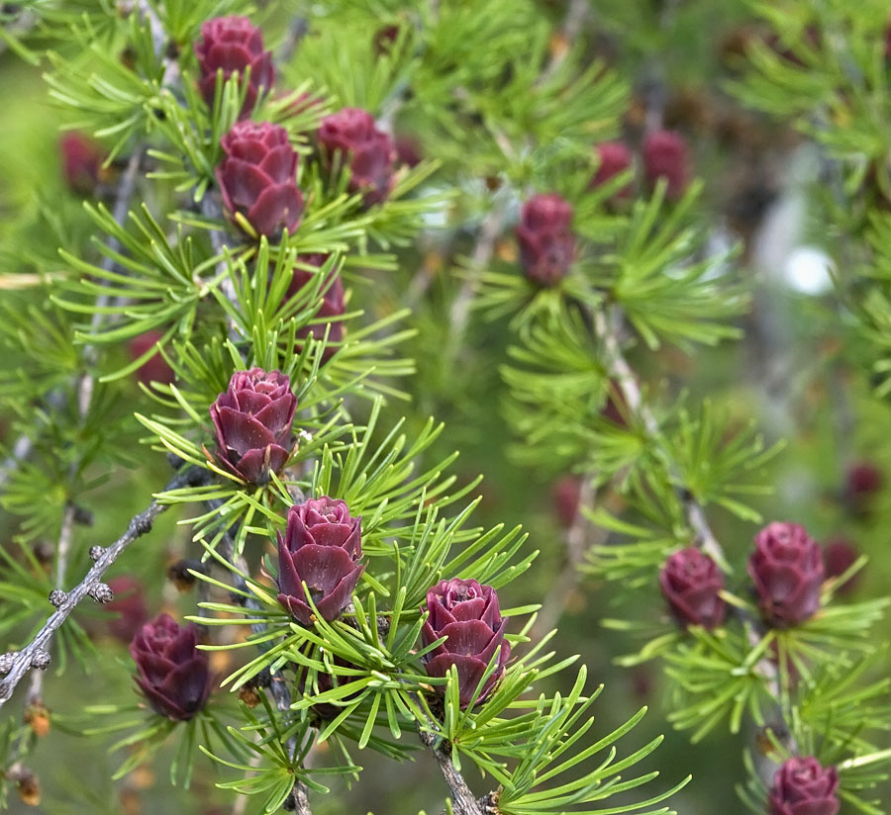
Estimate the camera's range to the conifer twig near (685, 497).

23.1 cm

